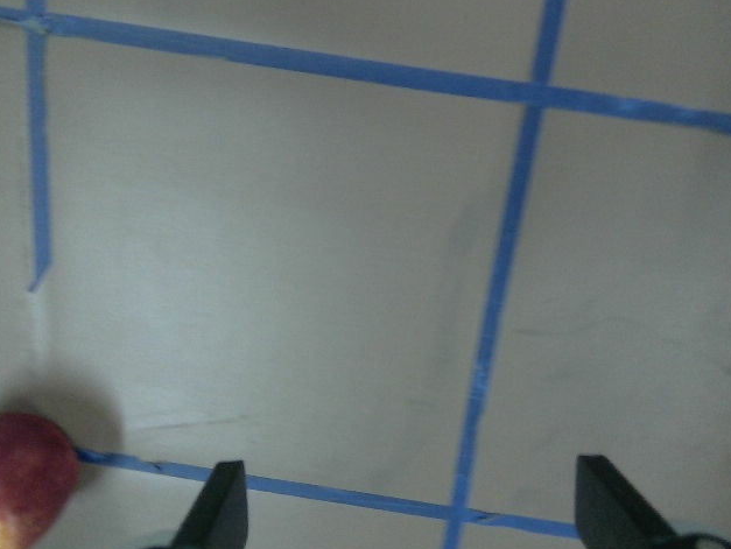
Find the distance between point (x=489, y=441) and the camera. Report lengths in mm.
It's 302 millimeters away.
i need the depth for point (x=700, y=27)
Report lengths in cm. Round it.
Close to 24 centimeters.
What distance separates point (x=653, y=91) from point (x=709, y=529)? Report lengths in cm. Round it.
Somewhere around 25 centimeters.
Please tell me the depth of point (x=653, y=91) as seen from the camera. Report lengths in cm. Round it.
It's roughly 25 centimeters from the lens.
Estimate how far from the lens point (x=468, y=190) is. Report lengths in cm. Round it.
Looks like 26 centimeters.
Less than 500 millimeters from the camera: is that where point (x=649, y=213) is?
Yes.
